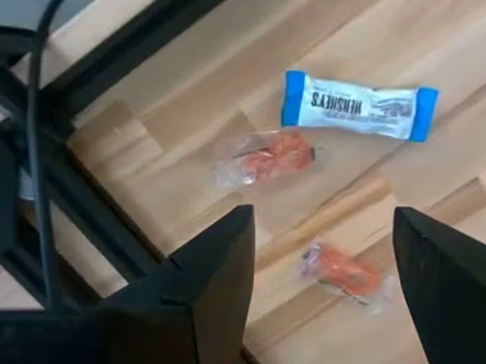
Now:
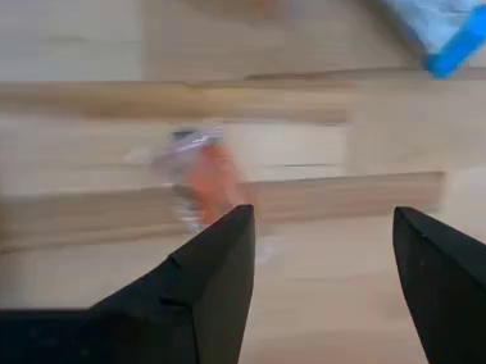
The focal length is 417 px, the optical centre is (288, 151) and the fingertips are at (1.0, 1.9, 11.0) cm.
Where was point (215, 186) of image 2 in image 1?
[340, 268]
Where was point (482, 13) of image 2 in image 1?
[422, 92]
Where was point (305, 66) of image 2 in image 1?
[345, 181]
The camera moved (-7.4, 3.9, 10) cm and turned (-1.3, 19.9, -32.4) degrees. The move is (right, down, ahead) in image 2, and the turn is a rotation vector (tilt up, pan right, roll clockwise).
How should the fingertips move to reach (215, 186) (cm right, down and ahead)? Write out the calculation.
Same point in image 1: (340, 268)
Lens distortion: small
With the camera's turn undone = (340, 268) rotated by (1.3, -19.9, 32.4) degrees = (129, 232)
Disparity in x = 129 - 215 = -86 px
Pixels from centre = 129 - 288 = -159 px
Depth = (focal length * move right - pixels from centre * move ahead) / disparity = (417 * (-7.4) - (-159) * 10) / (-86) = (-3085.8 - (-1590)) / (-86) = -1495.8 / (-86) = 17.4 cm
Right of the camera = (x - centre x) * depth / focal length = (215 - 288) * 17.4 / 417 = -3.0 cm
Down from the camera = (y - centre y) * depth / focal length = (186 - 151) * 17.4 / 417 = 1.5 cm
Offset = (right, down, depth) - fingertips = (-3.0, 1.5, 17.4) - (1.0, 1.9, 11.0) = (-4.0, -0.4, 6.4) cm
Would the fingertips close on that exact spot? no
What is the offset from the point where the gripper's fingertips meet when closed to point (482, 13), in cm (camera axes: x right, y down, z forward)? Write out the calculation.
Same point in image 1: (422, 92)
Lens distortion: small
With the camera's turn undone = (422, 92) rotated by (1.3, -19.9, 32.4) degrees = (293, 124)
Disparity in x = 293 - 482 = -189 px
Pixels from centre = 293 - 288 = 5 px
Depth = (focal length * move right - pixels from centre * move ahead) / disparity = (417 * (-7.4) - 5 * 10) / (-189) = (-3085.8 - 50) / (-189) = -3135.8 / (-189) = 16.6 cm
Right of the camera = (x - centre x) * depth / focal length = (482 - 288) * 16.6 / 417 = 7.7 cm
Down from the camera = (y - centre y) * depth / focal length = (13 - 151) * 16.6 / 417 = -5.5 cm
Offset = (right, down, depth) - fingertips = (7.7, -5.5, 16.6) - (1.0, 1.9, 11.0) = (6.7, -7.4, 5.6) cm
Would the fingertips close on that exact spot? no
